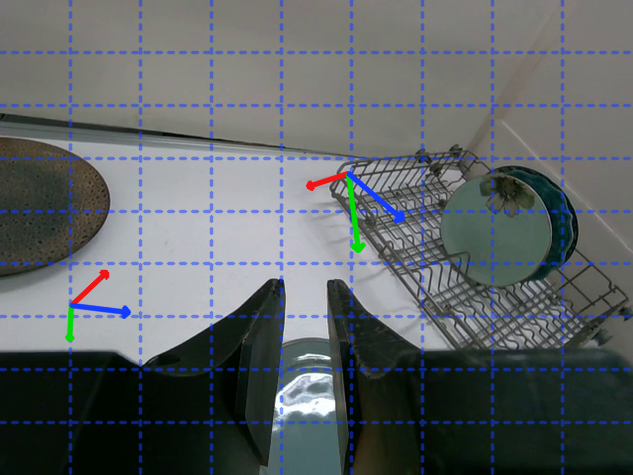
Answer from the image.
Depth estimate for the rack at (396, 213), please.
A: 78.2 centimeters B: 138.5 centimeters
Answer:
A
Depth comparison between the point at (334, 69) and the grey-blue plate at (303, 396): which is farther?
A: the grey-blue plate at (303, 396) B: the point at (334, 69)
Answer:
B
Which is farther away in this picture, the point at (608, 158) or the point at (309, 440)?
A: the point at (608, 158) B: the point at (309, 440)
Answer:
A
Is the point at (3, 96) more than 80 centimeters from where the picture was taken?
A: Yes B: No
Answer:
B
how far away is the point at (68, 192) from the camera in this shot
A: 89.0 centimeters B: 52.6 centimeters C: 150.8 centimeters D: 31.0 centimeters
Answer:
B
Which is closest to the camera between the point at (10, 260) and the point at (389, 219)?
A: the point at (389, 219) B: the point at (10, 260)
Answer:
B
